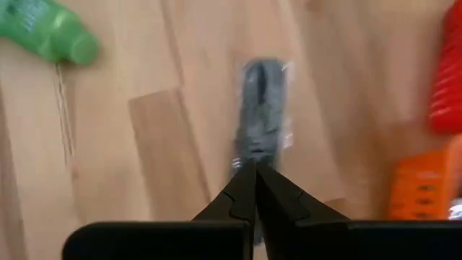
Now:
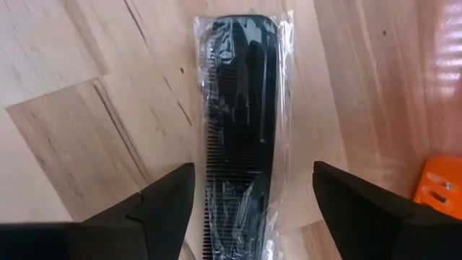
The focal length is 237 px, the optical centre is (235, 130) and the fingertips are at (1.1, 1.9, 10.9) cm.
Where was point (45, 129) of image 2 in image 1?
[145, 122]
